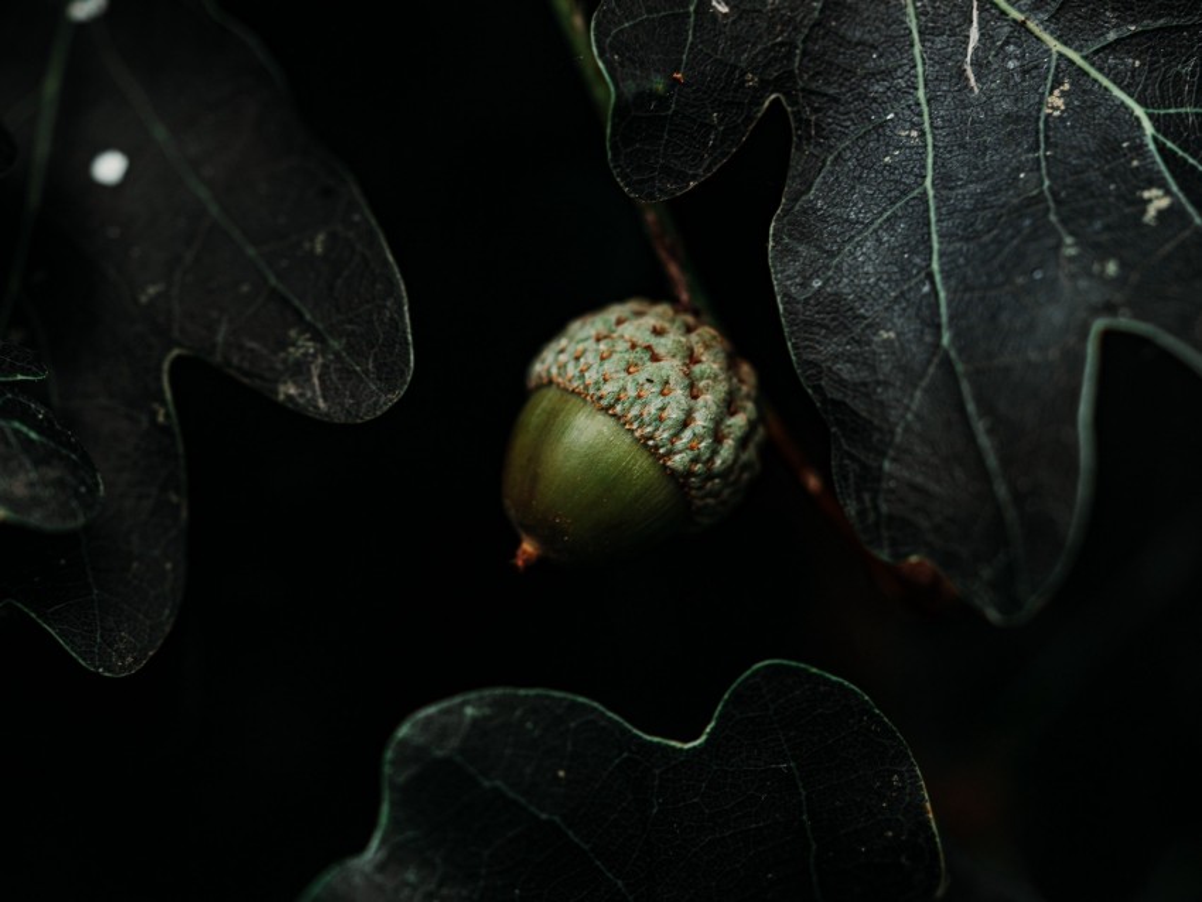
Question: Looking at this photo, what's the depth of the textured acorn cap near [666, 395]?
Answer: The estimated depth of the textured acorn cap near [666, 395] from the camera is 0.125 m.

Question: Of point [44, 509] and point [464, 543], which has the smaller depth?
Answer: In this photo, of point [44, 509] and point [464, 543], the one closer to the camera is point [44, 509].

Question: Camera-to-point [1151, 26] range?
Answer: The camera depth at point [1151, 26] is 0.117 m.

Question: Estimate how far from the lens point [359, 349] is.
Answer: Looking through the camera, point [359, 349] is about 0.122 m away.

Question: Report the point-to-point distance between point [464, 543] and the textured acorn cap near [666, 395].
Answer: The distance of point [464, 543] from the textured acorn cap near [666, 395] is about 0.038 m.

